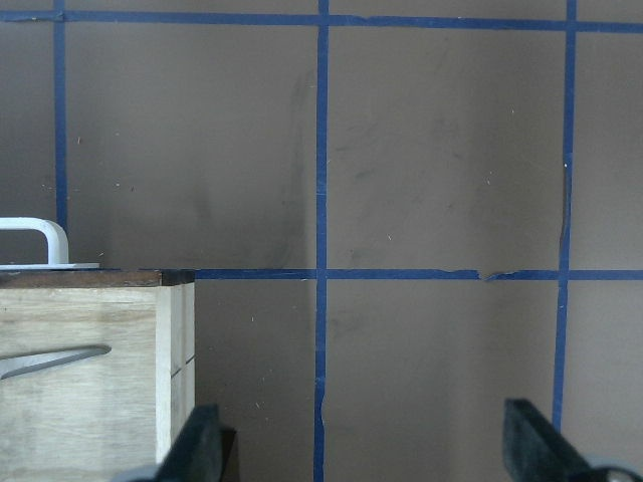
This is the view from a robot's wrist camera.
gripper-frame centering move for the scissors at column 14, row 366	left by 23 cm, down by 5 cm
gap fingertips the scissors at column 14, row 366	28 cm
